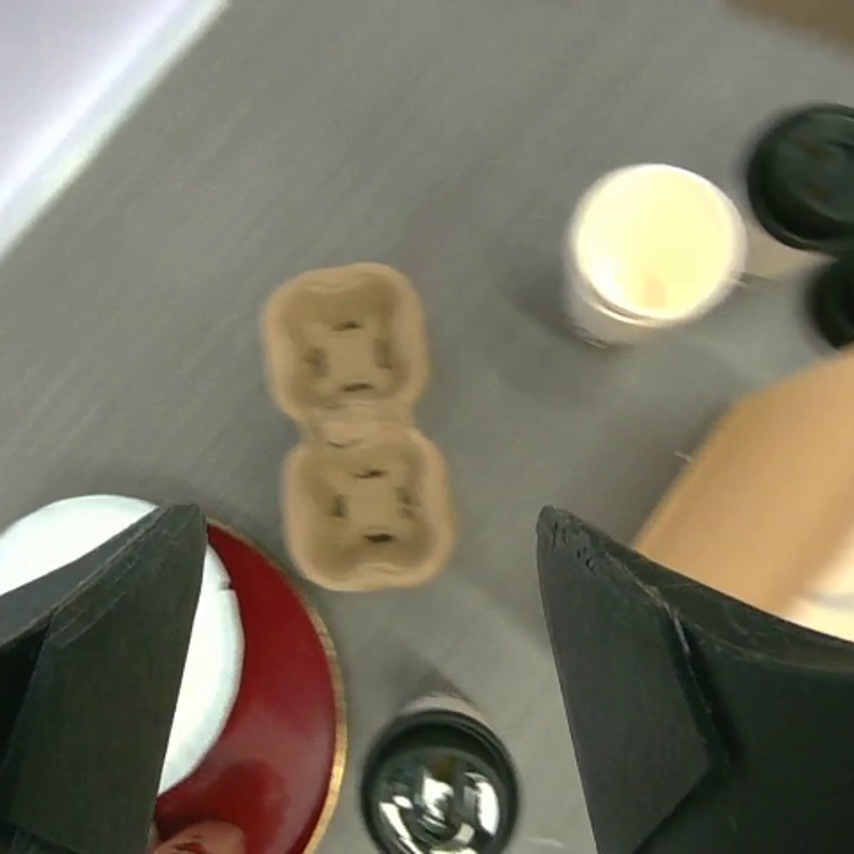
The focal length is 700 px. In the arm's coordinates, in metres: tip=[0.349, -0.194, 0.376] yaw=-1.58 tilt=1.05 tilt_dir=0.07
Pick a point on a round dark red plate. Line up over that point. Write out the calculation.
Round dark red plate: at (269, 778)
Spot straight below the gripper: (435, 537)
Error right in the picture: about -0.122 m
Error up in the picture: about -0.168 m
Picture right, in the arm's axes = (cos(yaw), sin(yaw)) = (cos(-1.58), sin(-1.58)) = (-0.009, -1.000)
Picture up, in the arm's axes = (-sin(yaw), cos(yaw)) = (1.000, -0.009)
Move = error right * picture right + error up * picture up = -0.122 * (-0.009, -1.000) + (-0.168) * (1.000, -0.009) = (-0.167, 0.124) m
Goal = tip + move = (0.349, -0.194) + (-0.167, 0.124) = (0.182, -0.070) m
Length of the move = sqrt((-0.167)^2 + 0.124^2) = 0.208 m
Lined up before the move (within 0.02 m)? 0.208 >= 0.02, so no
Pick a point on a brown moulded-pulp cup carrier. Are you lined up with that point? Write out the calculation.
Brown moulded-pulp cup carrier: at (369, 516)
Spot straight below the gripper: (435, 537)
Error right in the picture: about -0.047 m
Error up in the picture: about 0.015 m
Picture right, in the arm's axes = (cos(yaw), sin(yaw)) = (cos(-1.58), sin(-1.58)) = (-0.009, -1.000)
Picture up, in the arm's axes = (-sin(yaw), cos(yaw)) = (1.000, -0.009)
Move = error right * picture right + error up * picture up = -0.047 * (-0.009, -1.000) + 0.015 * (1.000, -0.009) = (0.015, 0.047) m
Goal = tip + move = (0.349, -0.194) + (0.015, 0.047) = (0.364, -0.147) m
Length of the move = sqrt(0.015^2 + 0.047^2) = 0.049 m
Lined up (within 0.02 m)? 0.049 >= 0.02, so no
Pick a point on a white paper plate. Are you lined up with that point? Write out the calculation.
White paper plate: at (68, 529)
Spot straight below the gripper: (435, 537)
Error right in the picture: about -0.260 m
Error up in the picture: about 0.007 m
Picture right, in the arm's axes = (cos(yaw), sin(yaw)) = (cos(-1.58), sin(-1.58)) = (-0.009, -1.000)
Picture up, in the arm's axes = (-sin(yaw), cos(yaw)) = (1.000, -0.009)
Move = error right * picture right + error up * picture up = -0.260 * (-0.009, -1.000) + 0.007 * (1.000, -0.009) = (0.009, 0.260) m
Goal = tip + move = (0.349, -0.194) + (0.009, 0.260) = (0.358, 0.066) m
Length of the move = sqrt(0.009^2 + 0.260^2) = 0.260 m
Lined up (within 0.02 m)? 0.260 >= 0.02, so no
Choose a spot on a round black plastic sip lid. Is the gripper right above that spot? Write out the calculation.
Round black plastic sip lid: at (822, 169)
Spot straight below the gripper: (435, 537)
Error right in the picture: about 0.224 m
Error up in the picture: about 0.202 m
Picture right, in the arm's axes = (cos(yaw), sin(yaw)) = (cos(-1.58), sin(-1.58)) = (-0.009, -1.000)
Picture up, in the arm's axes = (-sin(yaw), cos(yaw)) = (1.000, -0.009)
Move = error right * picture right + error up * picture up = 0.224 * (-0.009, -1.000) + 0.202 * (1.000, -0.009) = (0.200, -0.226) m
Goal = tip + move = (0.349, -0.194) + (0.200, -0.226) = (0.549, -0.420) m
Length of the move = sqrt(0.200^2 + (-0.226)^2) = 0.302 m
Lined up (within 0.02 m)? 0.302 >= 0.02, so no
